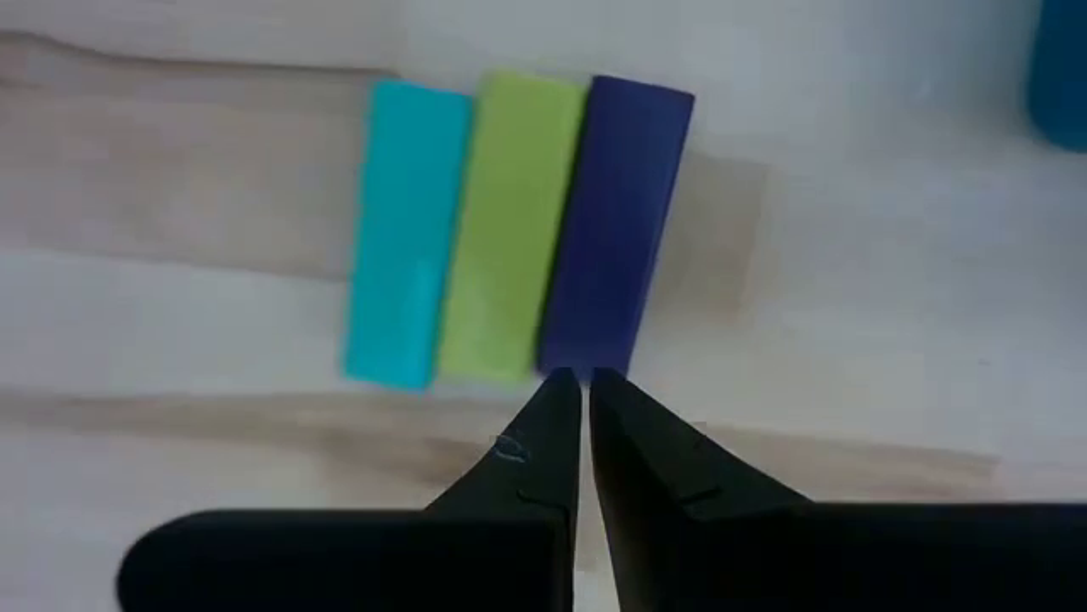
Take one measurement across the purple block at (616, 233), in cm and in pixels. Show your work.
Physical span ≈ 2.4 cm
Edge pixels: (564, 222), (659, 242)
Span in the image = √((659 - 564)² + (242 - 222)²) = 97 px
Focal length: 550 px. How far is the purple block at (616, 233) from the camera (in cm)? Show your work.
Distance = focal length · physical span / span in the image = 550 · 2.4 / 97 = 13.6 cm
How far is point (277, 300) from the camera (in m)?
0.158
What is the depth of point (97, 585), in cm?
18.7
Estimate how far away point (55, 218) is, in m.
0.155
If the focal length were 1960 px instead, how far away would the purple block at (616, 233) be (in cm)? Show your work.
Distance = focal length · physical span / span in the image = 1960 · 2.4 / 97 = 48.5 cm
